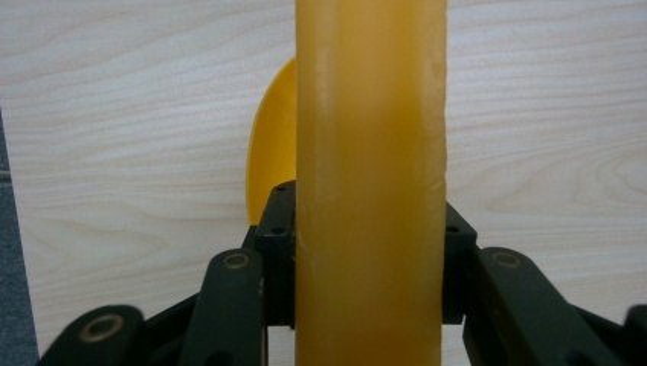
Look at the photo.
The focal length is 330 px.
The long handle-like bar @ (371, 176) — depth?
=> Roughly 6.5 cm
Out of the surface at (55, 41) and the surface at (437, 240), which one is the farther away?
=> The surface at (55, 41)
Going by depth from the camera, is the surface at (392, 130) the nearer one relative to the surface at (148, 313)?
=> Yes
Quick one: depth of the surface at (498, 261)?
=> Roughly 7.1 cm
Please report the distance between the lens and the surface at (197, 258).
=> Roughly 19.9 cm
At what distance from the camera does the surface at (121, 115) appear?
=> Roughly 18.9 cm
